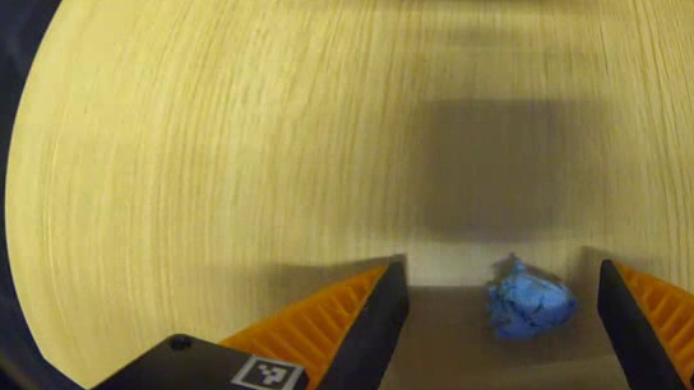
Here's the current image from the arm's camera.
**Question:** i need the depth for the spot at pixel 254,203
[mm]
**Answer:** Somewhere near 205 mm.

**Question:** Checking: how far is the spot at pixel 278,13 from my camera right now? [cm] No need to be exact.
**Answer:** That's 21 cm.

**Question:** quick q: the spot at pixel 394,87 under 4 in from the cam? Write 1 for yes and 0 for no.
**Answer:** 0

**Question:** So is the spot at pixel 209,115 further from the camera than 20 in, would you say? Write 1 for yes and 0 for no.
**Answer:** 0

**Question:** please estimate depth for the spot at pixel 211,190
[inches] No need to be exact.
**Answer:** About 8 in from the camera.

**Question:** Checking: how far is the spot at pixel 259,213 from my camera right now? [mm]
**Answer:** Maybe 204 mm.

